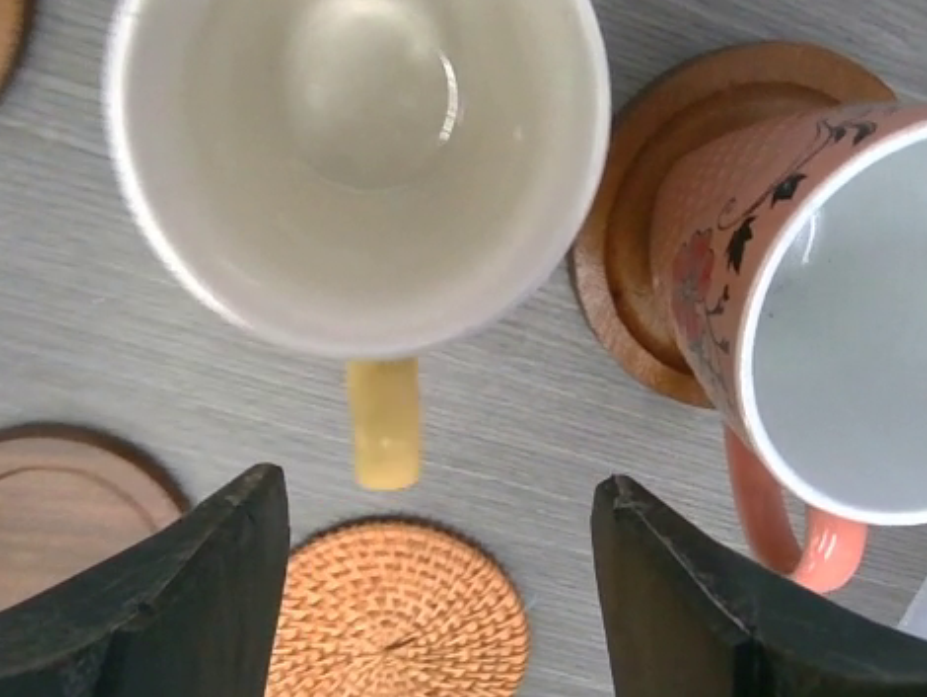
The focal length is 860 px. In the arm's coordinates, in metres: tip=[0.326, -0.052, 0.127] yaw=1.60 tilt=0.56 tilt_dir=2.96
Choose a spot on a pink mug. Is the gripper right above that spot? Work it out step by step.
Pink mug: pixel (904, 245)
Spot straight below the gripper: (393, 317)
Error right in the picture ≈ 0.122 m
Error up in the picture ≈ 0.030 m
Picture right, in the arm's axes = (cos(yaw), sin(yaw)) = (cos(1.60), sin(1.60)) = (-0.029, 1.000)
Picture up, in the arm's axes = (-sin(yaw), cos(yaw)) = (-1.000, -0.029)
Move = error right · picture right + error up · picture up = 0.122 · (-0.029, 1.000) + 0.030 · (-1.000, -0.029) = (-0.034, 0.121) m
Goal = tip + move = (0.326, -0.052) + (-0.034, 0.121) = (0.292, 0.069) m
Length of the move = √((-0.034)² + 0.121²) = 0.126 m
Lined up (within 0.02 m)? 0.126 ≥ 0.02, so no
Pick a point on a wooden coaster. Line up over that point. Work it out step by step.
Wooden coaster: pixel (752, 81)
Spot straight below the gripper: (393, 317)
Error right in the picture ≈ 0.101 m
Error up in the picture ≈ 0.069 m
Picture right, in the arm's axes = (cos(yaw), sin(yaw)) = (cos(1.60), sin(1.60)) = (-0.029, 1.000)
Picture up, in the arm's axes = (-sin(yaw), cos(yaw)) = (-1.000, -0.029)
Move = error right · picture right + error up · picture up = 0.101 · (-0.029, 1.000) + 0.069 · (-1.000, -0.029) = (-0.072, 0.099) m
Goal = tip + move = (0.326, -0.052) + (-0.072, 0.099) = (0.254, 0.047) m
Length of the move = √((-0.072)² + 0.099²) = 0.122 m
Already lined up (within 0.02 m)? 0.122 ≥ 0.02, so no
